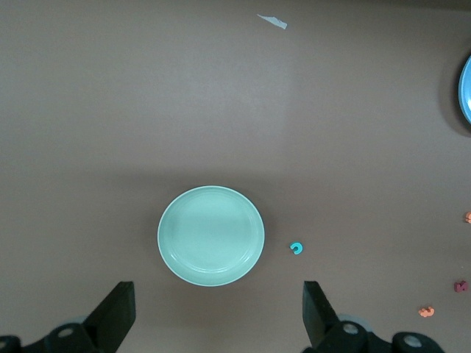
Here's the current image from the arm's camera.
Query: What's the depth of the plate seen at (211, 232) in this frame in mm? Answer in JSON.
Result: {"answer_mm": 549}
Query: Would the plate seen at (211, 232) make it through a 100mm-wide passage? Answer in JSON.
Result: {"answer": false}
